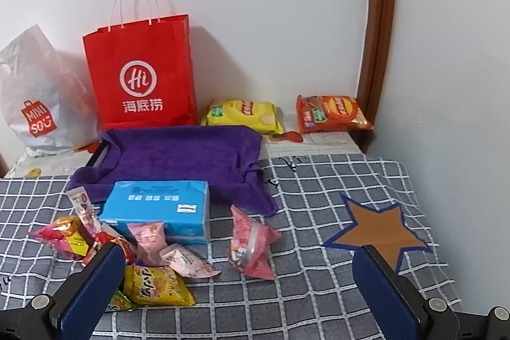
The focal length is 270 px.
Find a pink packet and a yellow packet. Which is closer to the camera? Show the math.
Pink packet: at (251, 247), depth ≈ 32.8 cm
Yellow packet: at (155, 286), depth ≈ 28.0 cm
Depths: 28.0 < 32.8
Answer: yellow packet
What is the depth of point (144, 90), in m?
0.544
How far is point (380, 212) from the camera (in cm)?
42.1
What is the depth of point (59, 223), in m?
0.313
